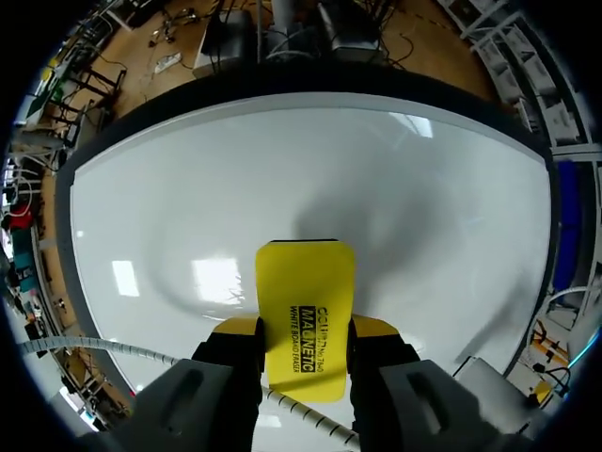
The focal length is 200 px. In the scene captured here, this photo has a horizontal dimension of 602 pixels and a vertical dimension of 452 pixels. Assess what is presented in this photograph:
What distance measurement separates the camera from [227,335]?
0.07m

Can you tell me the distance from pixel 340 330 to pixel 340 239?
0.08 metres

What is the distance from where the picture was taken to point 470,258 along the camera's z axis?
0.16 metres

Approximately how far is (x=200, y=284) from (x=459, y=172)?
0.27 m

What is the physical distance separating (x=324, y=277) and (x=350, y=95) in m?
0.15

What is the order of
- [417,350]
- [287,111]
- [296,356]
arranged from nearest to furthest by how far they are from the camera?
[296,356] < [287,111] < [417,350]

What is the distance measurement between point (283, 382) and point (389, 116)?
0.688ft

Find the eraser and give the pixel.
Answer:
[305,315]

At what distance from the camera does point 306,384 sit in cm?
8.5

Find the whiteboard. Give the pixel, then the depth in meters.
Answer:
[282,169], 0.147 meters

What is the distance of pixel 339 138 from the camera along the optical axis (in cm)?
14.4

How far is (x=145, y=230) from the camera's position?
0.491 feet

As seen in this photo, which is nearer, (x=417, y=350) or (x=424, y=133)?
(x=424, y=133)

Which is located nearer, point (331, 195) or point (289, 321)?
point (289, 321)

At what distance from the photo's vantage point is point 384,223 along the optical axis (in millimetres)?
152

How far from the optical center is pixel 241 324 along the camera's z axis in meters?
0.08

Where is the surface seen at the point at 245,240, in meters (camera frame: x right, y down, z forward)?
(-0.048, 0.008, 0.152)

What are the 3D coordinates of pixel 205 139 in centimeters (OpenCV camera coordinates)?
(-8.7, -7.8, 14.2)

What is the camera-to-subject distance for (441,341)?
6.66 inches
